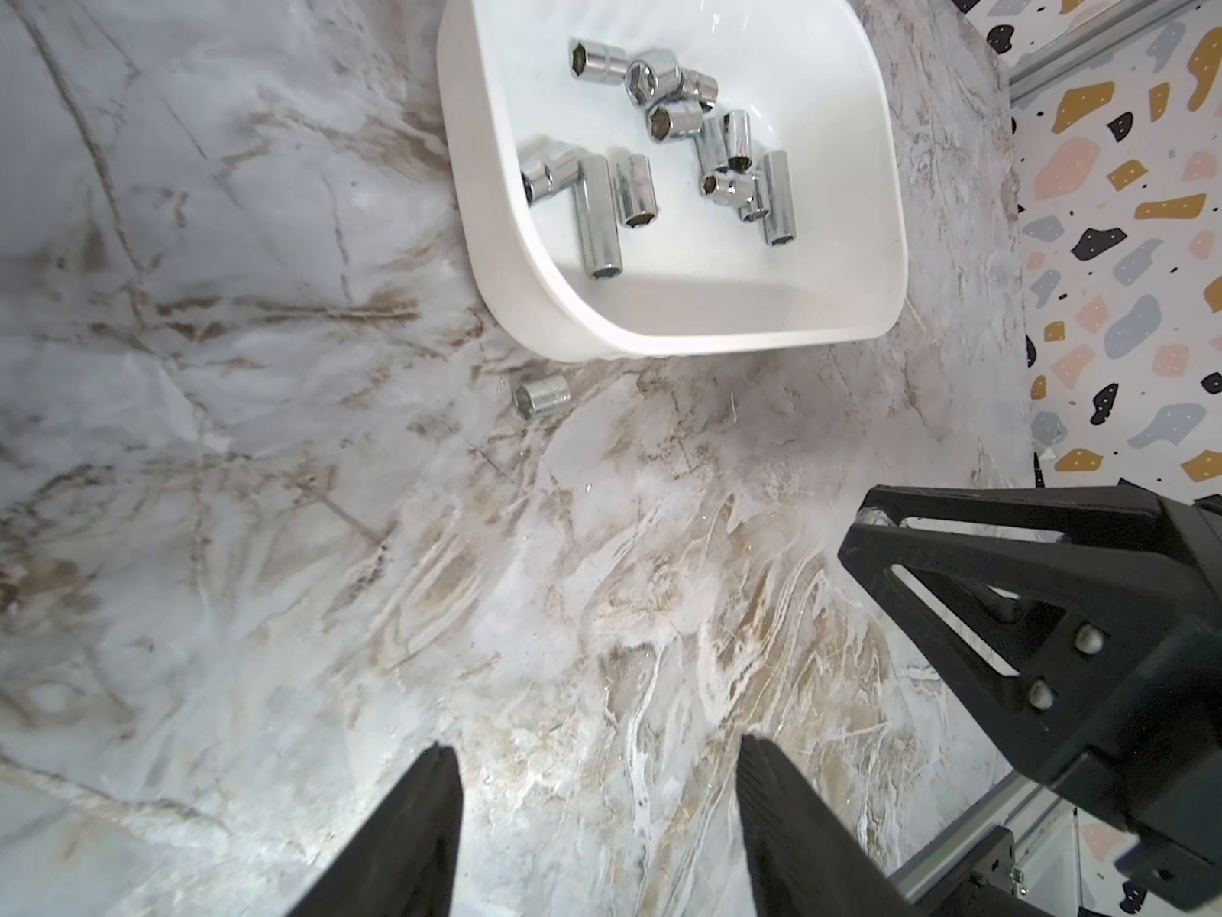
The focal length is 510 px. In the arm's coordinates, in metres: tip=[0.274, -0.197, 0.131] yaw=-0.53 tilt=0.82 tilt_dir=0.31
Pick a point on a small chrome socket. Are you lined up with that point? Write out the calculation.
Small chrome socket: pixel (597, 62)
Going straight down, the gripper lands at: (417, 651)
Offset right in the picture ≈ 0.066 m
Offset up in the picture ≈ 0.241 m
Picture right, in the arm's axes = (cos(yaw), sin(yaw)) = (cos(-0.53), sin(-0.53)) = (0.863, -0.506)
Picture up, in the arm's axes = (-sin(yaw), cos(yaw)) = (0.506, 0.863)
Move = offset right * picture right + offset up * picture up = 0.066 * (0.863, -0.506) + 0.241 * (0.506, 0.863) = (0.179, 0.175) m
Target = tip + move = (0.274, -0.197) + (0.179, 0.175) = (0.453, -0.022) m
Distance to move = sqrt(0.179^2 + 0.175^2) = 0.250 m
Lined up (within 0.02 m)? 0.250 >= 0.02, so no
